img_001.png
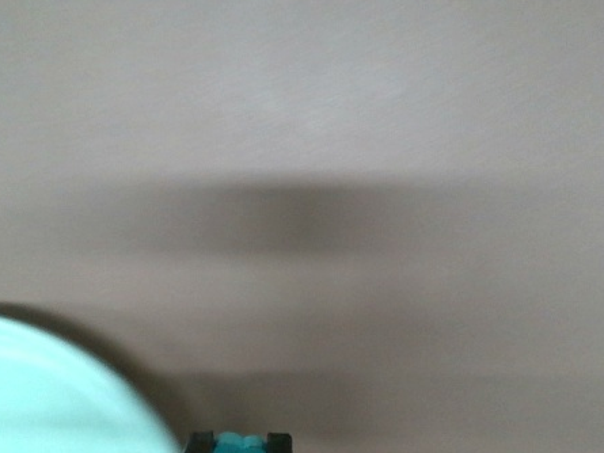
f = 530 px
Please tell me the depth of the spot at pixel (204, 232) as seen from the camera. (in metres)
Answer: 0.213 meters.
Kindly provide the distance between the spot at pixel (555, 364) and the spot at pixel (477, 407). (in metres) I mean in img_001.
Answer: 0.037 meters.
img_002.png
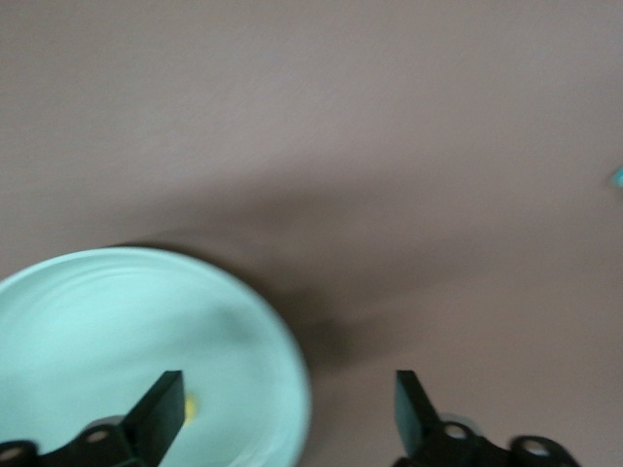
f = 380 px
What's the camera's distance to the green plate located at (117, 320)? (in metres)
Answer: 0.215 meters.
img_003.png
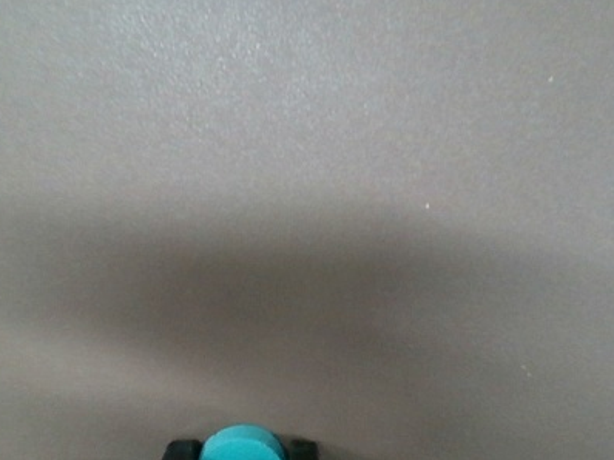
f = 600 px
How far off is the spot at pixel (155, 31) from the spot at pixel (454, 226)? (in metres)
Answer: 0.086 meters.
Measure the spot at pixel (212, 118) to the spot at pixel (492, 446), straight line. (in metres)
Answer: 0.112 meters.
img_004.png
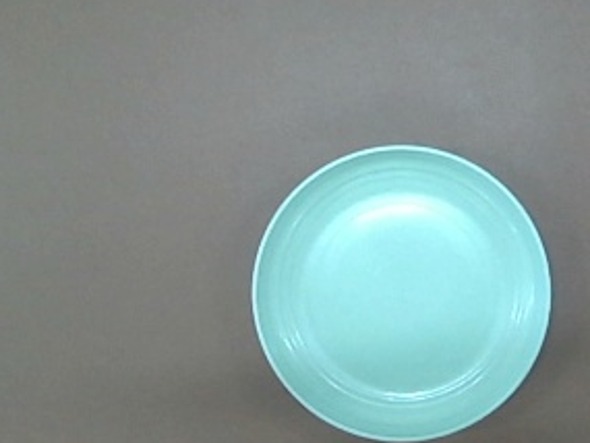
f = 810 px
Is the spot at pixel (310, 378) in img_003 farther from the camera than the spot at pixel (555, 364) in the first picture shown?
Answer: No.
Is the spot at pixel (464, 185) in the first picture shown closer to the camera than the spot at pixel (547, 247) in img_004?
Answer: Yes.
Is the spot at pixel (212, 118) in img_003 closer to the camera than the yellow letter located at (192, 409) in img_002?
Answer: Yes.
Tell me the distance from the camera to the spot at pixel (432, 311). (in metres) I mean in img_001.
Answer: 0.219 meters.
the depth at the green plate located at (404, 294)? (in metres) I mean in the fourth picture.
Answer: 0.538 meters.
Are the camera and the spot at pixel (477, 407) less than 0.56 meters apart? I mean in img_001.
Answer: Yes.
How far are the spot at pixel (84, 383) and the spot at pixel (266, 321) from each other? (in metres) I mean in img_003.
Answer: 0.050 meters.
